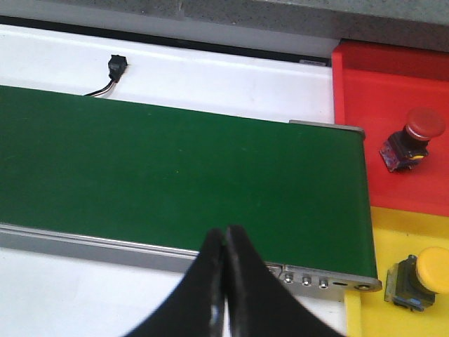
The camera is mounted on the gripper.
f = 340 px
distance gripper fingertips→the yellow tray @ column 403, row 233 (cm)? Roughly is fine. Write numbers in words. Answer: Thirty centimetres
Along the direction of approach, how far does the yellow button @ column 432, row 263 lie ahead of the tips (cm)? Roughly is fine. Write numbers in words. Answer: Thirteen centimetres
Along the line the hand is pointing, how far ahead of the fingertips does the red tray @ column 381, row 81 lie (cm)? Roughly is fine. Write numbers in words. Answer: Thirty-nine centimetres
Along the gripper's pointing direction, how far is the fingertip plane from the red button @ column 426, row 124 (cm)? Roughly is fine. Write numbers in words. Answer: Twenty-four centimetres
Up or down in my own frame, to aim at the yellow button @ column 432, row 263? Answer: Down
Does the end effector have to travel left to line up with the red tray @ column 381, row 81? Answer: No
